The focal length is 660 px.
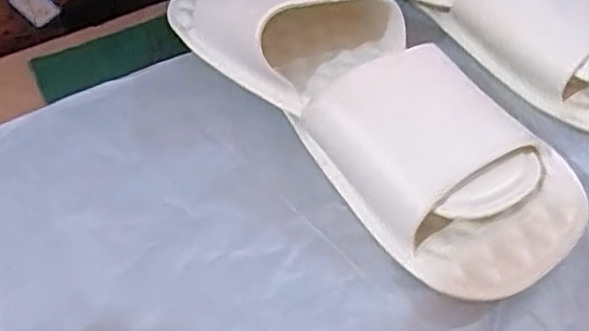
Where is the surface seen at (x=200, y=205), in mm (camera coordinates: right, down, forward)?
(-53, 23, 374)

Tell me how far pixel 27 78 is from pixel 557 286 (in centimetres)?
36.1

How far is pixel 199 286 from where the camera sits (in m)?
0.343

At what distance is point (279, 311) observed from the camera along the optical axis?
335 millimetres

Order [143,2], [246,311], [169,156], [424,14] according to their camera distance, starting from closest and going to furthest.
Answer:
[246,311] → [169,156] → [424,14] → [143,2]

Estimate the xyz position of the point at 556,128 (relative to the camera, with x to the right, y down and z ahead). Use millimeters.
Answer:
(158, -23, 408)

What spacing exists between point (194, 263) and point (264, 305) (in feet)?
0.148

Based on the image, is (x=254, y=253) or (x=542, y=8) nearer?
(x=254, y=253)

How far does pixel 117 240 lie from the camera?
1.184 feet

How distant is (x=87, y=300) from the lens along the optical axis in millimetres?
338

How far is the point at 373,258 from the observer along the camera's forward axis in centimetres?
35.5

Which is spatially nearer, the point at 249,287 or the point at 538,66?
the point at 249,287

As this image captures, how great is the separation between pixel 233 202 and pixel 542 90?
0.669ft

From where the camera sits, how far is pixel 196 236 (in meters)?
0.362

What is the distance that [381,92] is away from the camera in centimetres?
33.0

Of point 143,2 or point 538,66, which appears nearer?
point 538,66

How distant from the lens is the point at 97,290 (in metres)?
0.342

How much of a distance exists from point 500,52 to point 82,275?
0.283 m

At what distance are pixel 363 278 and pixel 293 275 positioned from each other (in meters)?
0.037

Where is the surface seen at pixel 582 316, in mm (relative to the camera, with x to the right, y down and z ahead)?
(140, 73, 332)

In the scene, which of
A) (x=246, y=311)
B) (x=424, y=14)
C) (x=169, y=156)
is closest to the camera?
(x=246, y=311)

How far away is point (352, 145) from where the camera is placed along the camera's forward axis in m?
0.344

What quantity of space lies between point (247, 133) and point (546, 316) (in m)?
0.194
